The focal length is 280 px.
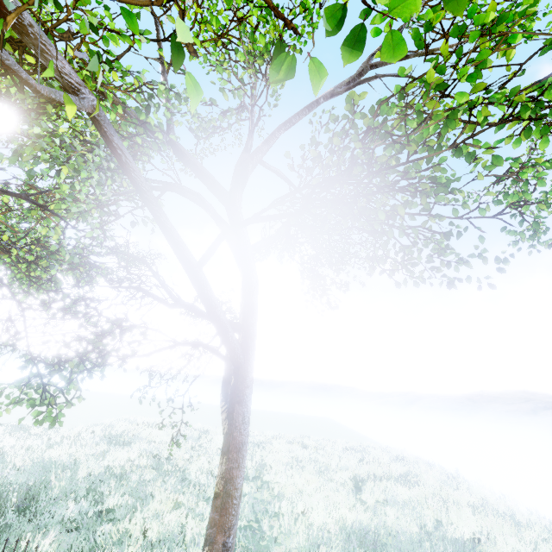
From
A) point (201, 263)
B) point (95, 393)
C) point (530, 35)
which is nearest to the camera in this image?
point (530, 35)

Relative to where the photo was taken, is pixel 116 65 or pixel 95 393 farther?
pixel 95 393

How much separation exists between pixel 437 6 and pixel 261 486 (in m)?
23.0

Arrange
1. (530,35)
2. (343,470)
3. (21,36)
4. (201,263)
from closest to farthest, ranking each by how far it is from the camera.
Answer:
(21,36), (530,35), (201,263), (343,470)

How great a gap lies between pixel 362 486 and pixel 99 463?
18.4 m

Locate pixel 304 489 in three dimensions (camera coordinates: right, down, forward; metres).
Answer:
(1.83, 13.51, 17.47)

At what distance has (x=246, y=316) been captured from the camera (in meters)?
6.14

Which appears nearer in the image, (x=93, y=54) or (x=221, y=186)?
(x=93, y=54)

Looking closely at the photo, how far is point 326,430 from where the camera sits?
4766 cm

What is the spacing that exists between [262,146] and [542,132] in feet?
17.4

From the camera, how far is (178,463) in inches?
765

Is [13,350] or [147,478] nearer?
[13,350]

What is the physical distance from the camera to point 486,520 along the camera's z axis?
621 inches

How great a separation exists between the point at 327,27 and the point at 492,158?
9.64ft

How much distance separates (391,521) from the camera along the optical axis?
1427 centimetres

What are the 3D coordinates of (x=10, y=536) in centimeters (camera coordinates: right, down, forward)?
(-923, 908, 961)

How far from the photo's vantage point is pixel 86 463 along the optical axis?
17.2m

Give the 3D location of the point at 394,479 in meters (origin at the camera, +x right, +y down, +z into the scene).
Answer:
(8.88, 15.20, 20.66)

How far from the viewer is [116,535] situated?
1045 cm

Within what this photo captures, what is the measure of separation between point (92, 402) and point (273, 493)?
154 ft

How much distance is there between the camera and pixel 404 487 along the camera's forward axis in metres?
20.2

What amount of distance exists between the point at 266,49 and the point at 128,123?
4.11 m

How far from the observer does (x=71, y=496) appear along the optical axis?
12898 mm
